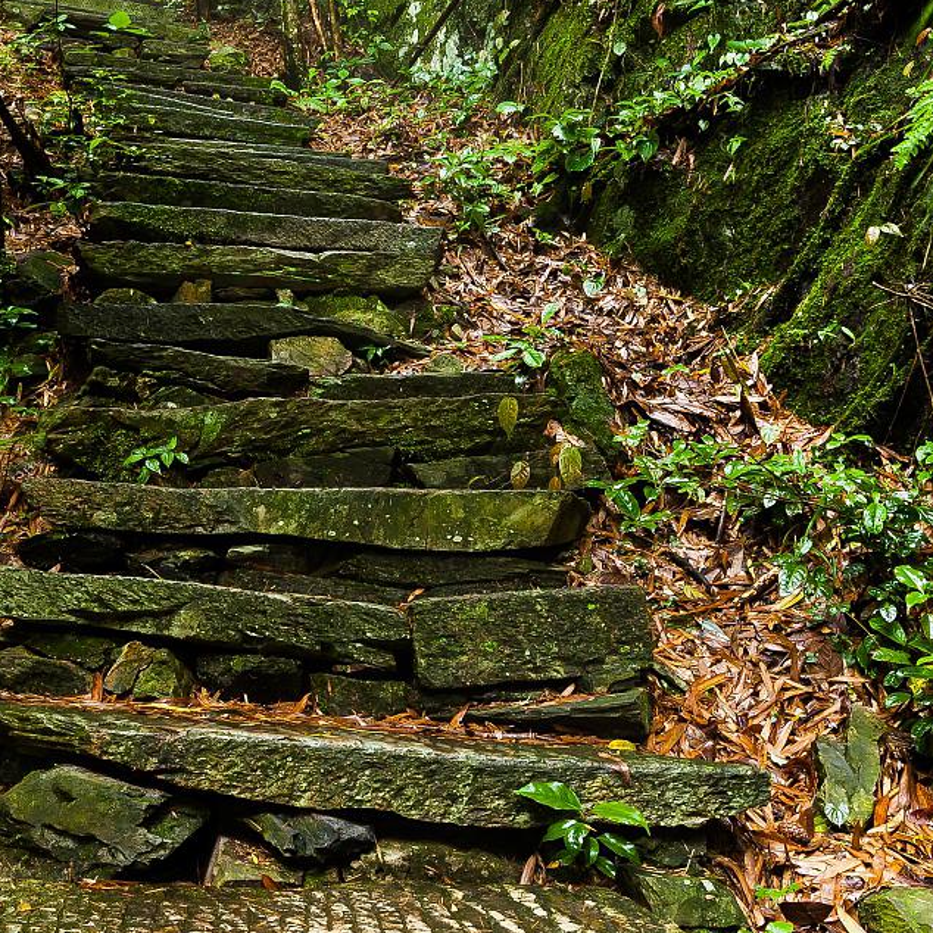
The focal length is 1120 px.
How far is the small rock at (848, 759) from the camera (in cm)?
282.0
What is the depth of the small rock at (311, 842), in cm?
264.1
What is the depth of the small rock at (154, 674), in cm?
299.2
